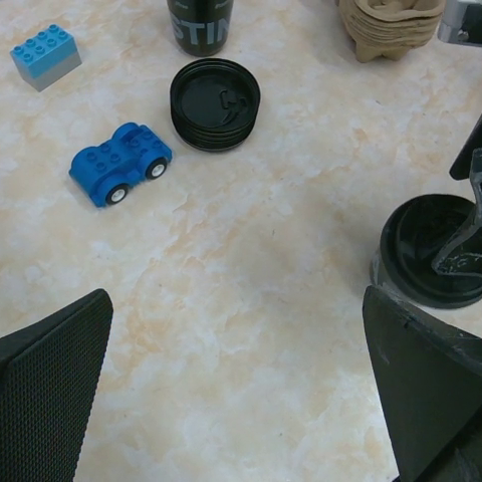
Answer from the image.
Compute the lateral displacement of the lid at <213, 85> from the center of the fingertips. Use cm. left: 2.6 cm
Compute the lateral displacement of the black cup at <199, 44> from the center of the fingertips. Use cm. left: 4.5 cm
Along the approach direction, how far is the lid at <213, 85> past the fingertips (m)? 0.342 m
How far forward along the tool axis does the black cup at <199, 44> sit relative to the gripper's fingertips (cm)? 42.5 cm
